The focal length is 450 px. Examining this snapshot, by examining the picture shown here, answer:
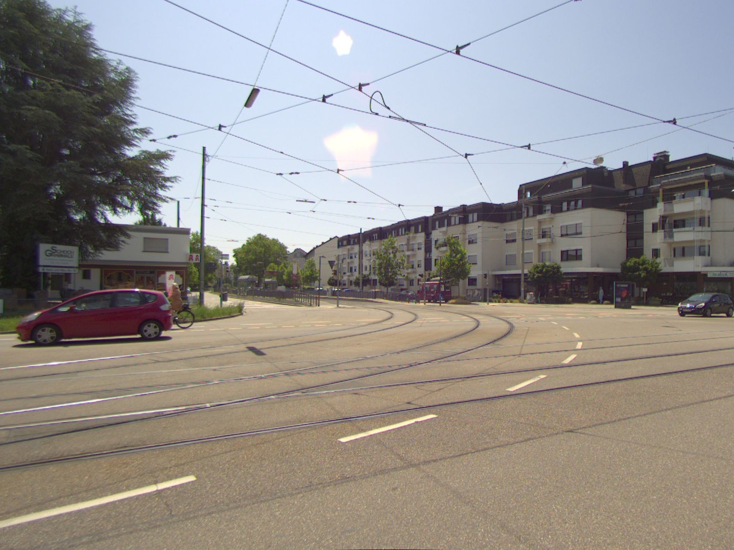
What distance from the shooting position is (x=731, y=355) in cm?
999

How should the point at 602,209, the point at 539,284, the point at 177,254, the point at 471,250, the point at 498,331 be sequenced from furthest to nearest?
the point at 471,250 → the point at 539,284 → the point at 602,209 → the point at 177,254 → the point at 498,331

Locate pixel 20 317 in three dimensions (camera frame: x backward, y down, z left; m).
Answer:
(-18.60, 1.61, 13.59)

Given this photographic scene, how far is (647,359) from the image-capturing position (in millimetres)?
9425

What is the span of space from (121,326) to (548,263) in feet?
140

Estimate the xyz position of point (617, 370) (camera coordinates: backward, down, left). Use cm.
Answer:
(-828, 174, -475)

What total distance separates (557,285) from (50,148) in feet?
158

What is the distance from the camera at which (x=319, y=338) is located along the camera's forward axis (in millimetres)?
13292

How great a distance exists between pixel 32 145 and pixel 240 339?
2442 cm

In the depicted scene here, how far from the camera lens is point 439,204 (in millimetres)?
73035

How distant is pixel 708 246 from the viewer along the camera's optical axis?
139 ft

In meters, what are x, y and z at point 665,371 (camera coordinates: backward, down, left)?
(-8.08, 1.73, -5.56)

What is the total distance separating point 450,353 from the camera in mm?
10276

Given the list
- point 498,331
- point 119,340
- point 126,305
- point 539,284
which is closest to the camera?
point 119,340

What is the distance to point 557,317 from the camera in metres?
21.5

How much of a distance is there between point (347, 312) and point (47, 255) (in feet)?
59.4

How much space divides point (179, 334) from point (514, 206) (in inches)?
1997

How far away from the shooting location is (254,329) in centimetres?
1557

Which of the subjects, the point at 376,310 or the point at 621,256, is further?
the point at 621,256

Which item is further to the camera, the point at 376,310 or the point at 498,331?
the point at 376,310

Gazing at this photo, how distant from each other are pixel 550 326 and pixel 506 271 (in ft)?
136

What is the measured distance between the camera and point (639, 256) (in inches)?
1726

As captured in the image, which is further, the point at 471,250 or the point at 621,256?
the point at 471,250
